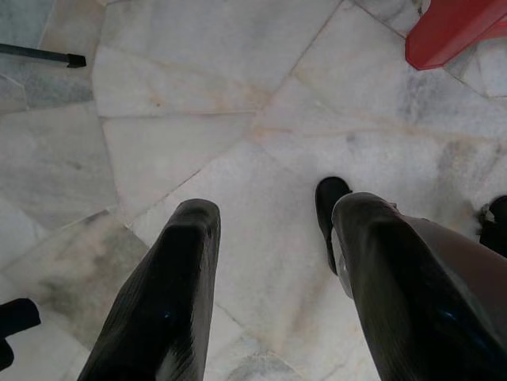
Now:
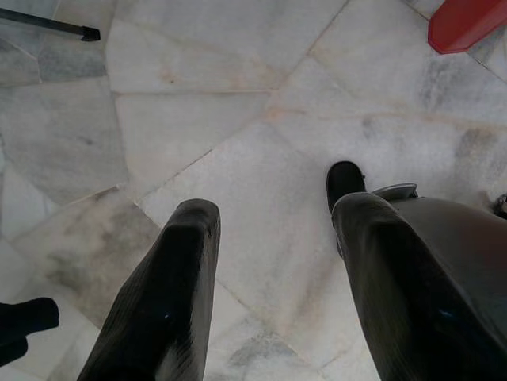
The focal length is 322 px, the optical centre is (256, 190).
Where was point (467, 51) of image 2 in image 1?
[443, 67]
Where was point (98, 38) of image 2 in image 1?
[84, 64]
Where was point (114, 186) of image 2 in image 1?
[104, 210]
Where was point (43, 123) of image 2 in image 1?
[32, 149]
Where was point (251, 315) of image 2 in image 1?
[246, 333]
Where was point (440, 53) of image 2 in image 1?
[417, 69]
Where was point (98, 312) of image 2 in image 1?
[92, 337]
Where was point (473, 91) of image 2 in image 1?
[451, 105]
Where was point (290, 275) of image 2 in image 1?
[283, 291]
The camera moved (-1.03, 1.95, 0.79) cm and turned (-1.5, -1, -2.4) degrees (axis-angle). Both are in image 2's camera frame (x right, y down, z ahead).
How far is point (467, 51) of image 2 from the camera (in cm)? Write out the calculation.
In image 1: (443, 67)
Lens distortion: small
Corrected for the turn = (443, 67) rotated by (1.5, 1, 2.4) degrees = (458, 64)
Disparity in y = 64 − 51 = 13 px
Pixels from centre = 64 − 190 = -126 px
Depth = (focal length × move down − pixels from centre × move ahead) / disparity = (322 × 1.95 − (-126) × 0.79) / 13 = (627.9 − (-99.54)) / 13 = 727.44 / 13 = 56.0 cm
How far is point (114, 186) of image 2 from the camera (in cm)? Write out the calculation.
In image 1: (104, 210)
Lens distortion: small
Corrected for the turn = (104, 210) rotated by (1.5, 1, 2.4) degrees = (110, 195)
Disparity in y = 195 − 186 = 9 px, too small to triangulate
Depth ≈ 70.6 cm
